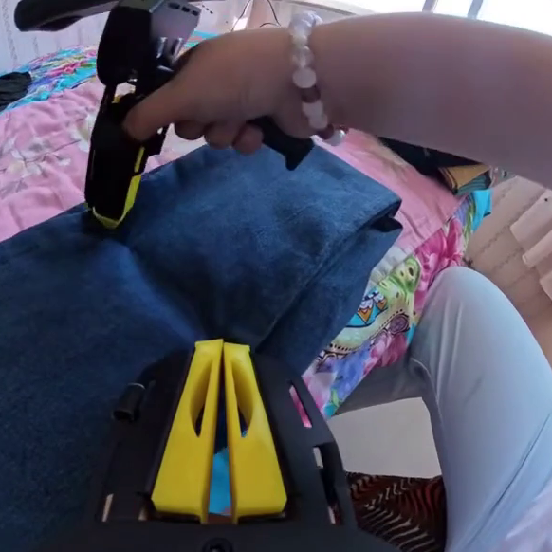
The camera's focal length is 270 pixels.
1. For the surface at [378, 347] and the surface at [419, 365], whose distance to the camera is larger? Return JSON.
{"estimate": "surface at [419, 365]"}
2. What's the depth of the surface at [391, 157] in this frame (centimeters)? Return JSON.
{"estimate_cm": 51.3}
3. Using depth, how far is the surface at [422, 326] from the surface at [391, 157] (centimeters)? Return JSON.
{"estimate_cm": 33.5}
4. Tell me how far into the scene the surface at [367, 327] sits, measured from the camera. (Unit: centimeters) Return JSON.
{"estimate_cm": 28.0}
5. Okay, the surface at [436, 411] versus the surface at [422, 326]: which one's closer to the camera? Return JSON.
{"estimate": "surface at [436, 411]"}
